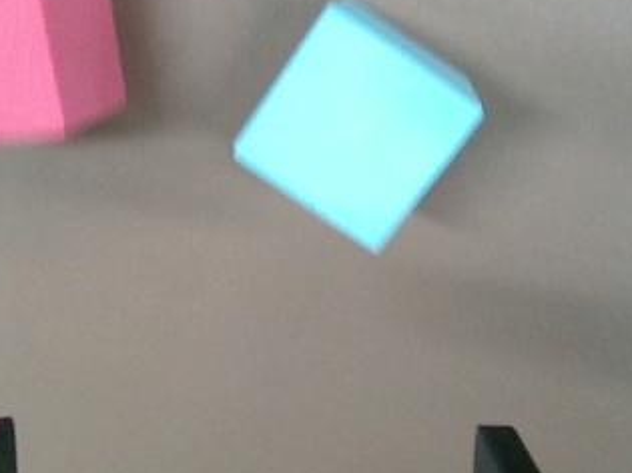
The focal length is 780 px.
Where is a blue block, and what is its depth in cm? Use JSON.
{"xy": [366, 113], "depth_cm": 24.7}
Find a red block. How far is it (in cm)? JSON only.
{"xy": [5, 47], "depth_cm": 26.0}
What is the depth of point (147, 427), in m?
0.36
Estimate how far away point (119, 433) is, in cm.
36.8
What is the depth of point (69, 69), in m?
0.27
